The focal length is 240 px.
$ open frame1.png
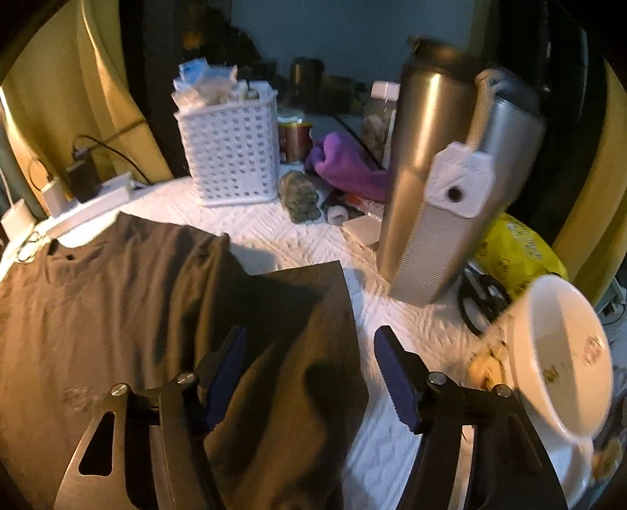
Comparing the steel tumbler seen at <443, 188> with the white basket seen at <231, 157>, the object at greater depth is the white basket.
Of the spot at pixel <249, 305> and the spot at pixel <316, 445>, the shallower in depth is the spot at pixel <316, 445>.
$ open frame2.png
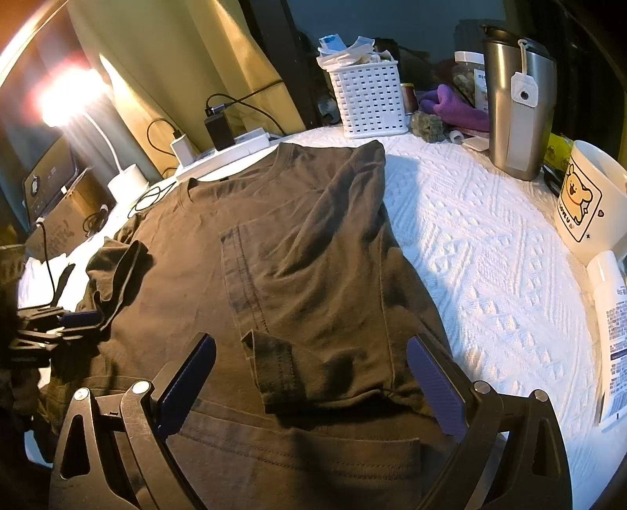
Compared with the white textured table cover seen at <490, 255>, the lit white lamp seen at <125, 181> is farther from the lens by 265 mm.
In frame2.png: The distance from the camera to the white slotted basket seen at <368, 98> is 264 mm.
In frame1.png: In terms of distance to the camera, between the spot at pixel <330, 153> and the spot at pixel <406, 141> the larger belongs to the spot at pixel <330, 153>.
